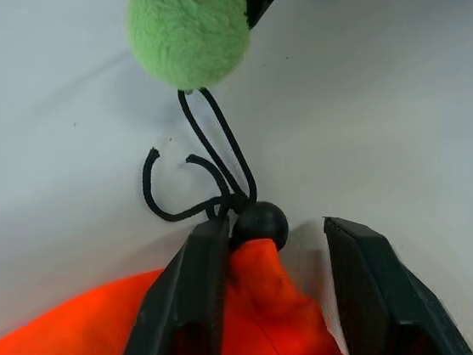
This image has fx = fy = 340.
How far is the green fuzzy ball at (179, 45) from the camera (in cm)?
9.1
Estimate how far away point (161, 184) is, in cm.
11.3
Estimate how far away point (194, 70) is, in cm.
9.0
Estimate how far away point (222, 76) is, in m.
0.09
